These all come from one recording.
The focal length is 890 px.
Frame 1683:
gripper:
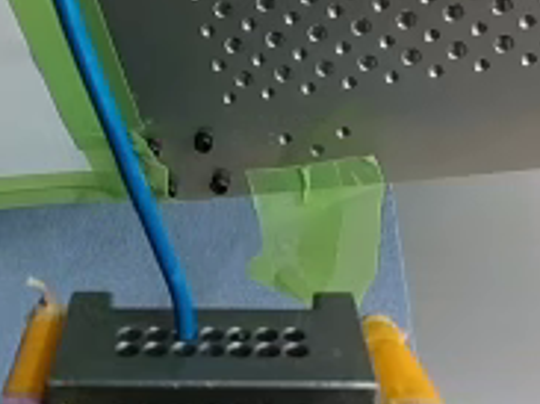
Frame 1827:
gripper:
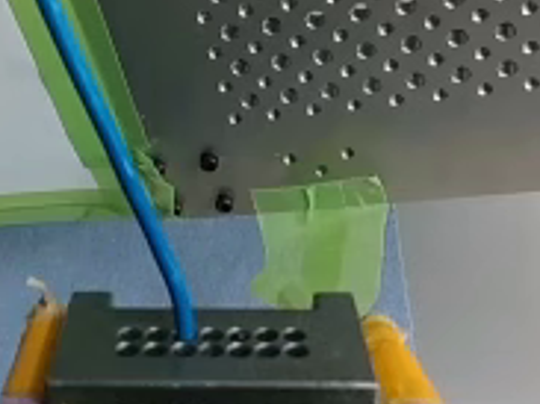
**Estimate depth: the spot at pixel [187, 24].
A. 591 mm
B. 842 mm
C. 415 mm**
C.

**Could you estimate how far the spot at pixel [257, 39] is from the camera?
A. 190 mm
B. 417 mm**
B.

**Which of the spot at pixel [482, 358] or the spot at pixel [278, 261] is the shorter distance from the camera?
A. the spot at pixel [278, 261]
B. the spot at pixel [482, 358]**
A.

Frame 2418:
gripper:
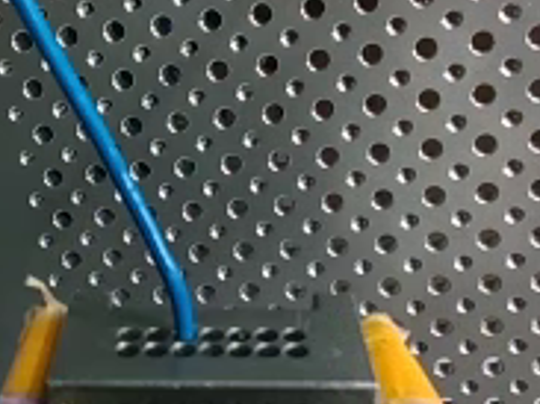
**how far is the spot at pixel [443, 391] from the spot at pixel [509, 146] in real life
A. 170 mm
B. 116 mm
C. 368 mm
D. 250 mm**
B.

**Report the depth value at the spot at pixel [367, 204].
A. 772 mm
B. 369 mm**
B.

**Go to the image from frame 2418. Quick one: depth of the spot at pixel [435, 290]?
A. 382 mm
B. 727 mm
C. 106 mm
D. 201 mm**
A.

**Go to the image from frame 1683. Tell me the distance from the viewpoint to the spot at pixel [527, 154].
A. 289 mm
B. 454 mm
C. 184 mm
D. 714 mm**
B.

